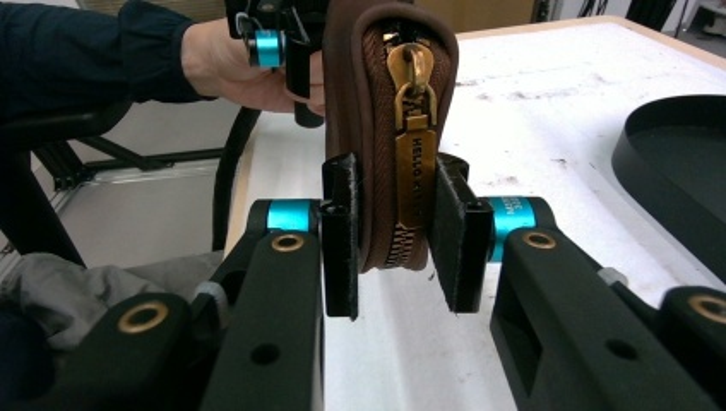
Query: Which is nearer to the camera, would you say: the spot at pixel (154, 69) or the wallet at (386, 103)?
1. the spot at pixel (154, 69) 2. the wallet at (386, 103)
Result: 2. the wallet at (386, 103)
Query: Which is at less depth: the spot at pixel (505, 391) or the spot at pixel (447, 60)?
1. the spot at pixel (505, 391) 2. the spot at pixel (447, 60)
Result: 2. the spot at pixel (447, 60)
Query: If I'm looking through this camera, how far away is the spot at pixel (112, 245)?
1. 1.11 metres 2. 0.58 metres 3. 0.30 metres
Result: 1. 1.11 metres
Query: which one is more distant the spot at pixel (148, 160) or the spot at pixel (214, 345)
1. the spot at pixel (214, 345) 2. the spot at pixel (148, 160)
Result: 2. the spot at pixel (148, 160)
